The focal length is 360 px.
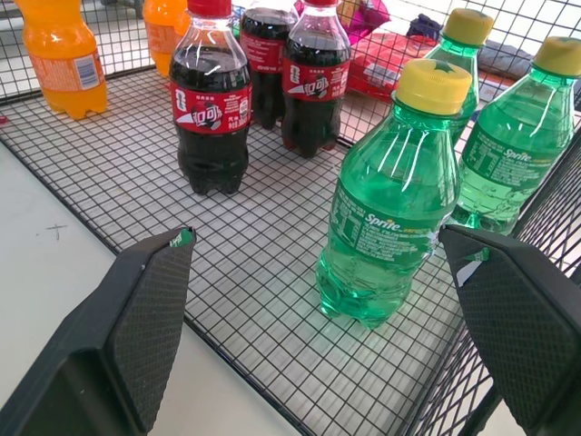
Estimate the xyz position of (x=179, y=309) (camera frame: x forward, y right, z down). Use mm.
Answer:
(87, -26, 23)

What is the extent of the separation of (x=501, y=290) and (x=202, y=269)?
22.2 centimetres

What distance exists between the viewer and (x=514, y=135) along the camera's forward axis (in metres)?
0.239

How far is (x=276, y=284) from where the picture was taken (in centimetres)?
26.5

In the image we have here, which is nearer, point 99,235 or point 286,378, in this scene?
point 286,378

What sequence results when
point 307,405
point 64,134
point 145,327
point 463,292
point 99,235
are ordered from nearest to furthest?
point 145,327, point 463,292, point 307,405, point 99,235, point 64,134

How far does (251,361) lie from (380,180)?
13.6 centimetres

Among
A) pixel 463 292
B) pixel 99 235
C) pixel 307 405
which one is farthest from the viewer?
pixel 99 235

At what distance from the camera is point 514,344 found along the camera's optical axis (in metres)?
0.070

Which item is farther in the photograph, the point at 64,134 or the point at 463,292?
the point at 64,134

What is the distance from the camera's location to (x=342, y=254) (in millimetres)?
207

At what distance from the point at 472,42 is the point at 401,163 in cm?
13.8

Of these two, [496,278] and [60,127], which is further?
[60,127]

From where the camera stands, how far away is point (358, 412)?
0.675ft

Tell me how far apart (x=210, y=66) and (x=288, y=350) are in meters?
0.200

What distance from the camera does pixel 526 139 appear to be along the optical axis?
236mm

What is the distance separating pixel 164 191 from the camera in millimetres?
328

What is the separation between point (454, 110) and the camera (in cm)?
15.1

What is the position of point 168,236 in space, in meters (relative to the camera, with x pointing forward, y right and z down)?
(0.088, -0.029, 0.005)

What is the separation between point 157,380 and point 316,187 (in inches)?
11.73

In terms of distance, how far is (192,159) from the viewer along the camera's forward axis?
0.290 m

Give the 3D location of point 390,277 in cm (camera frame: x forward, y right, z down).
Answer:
(20.2, 5.9, 3.4)
